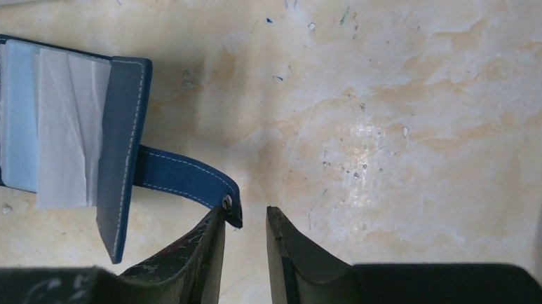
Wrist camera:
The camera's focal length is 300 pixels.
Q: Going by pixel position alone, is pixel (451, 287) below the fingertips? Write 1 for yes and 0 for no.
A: 1
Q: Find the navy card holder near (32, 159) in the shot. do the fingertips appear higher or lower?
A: lower
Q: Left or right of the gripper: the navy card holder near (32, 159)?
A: left
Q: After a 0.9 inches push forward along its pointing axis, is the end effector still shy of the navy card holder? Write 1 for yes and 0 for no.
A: 1
